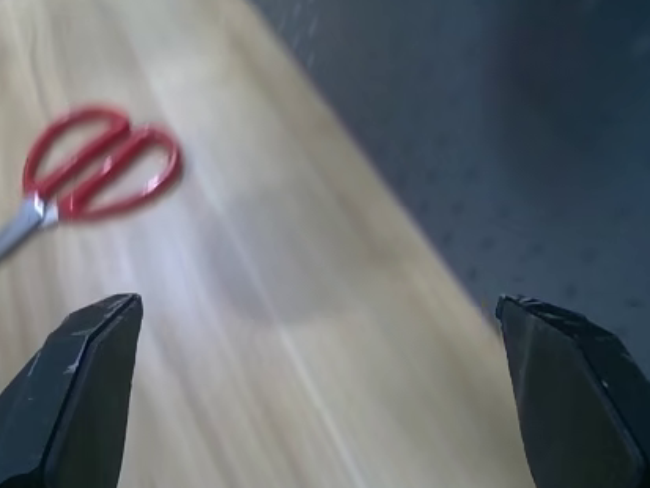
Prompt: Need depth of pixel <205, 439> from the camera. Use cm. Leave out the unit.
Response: 27.0

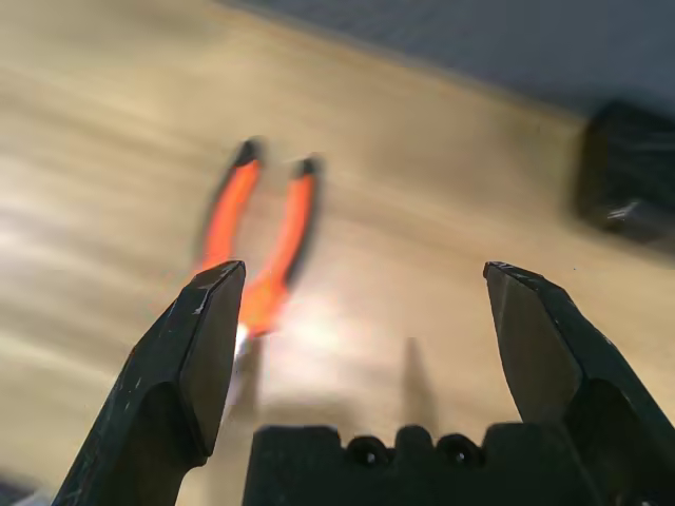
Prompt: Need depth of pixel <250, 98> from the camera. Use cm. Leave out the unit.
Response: 25.3

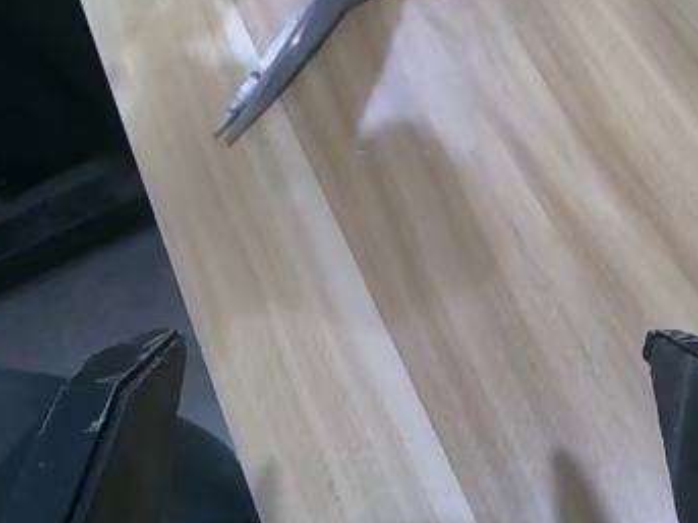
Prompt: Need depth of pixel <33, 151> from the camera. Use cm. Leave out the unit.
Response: 99.6

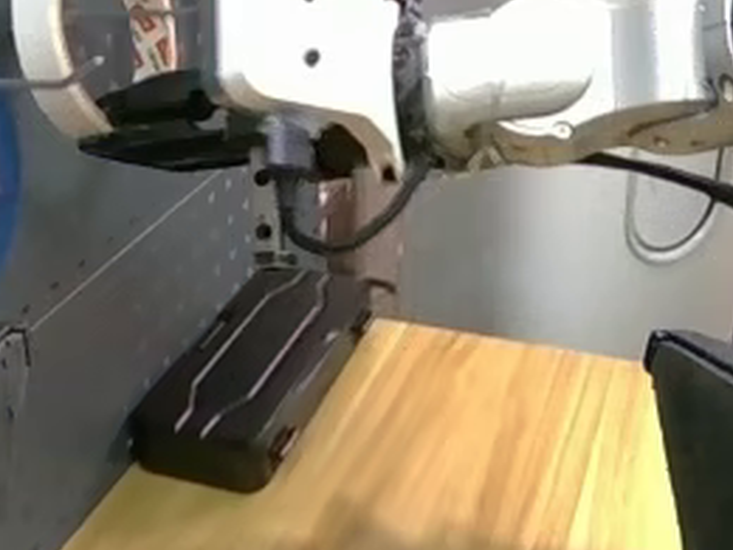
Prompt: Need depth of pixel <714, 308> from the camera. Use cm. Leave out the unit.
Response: 119.5

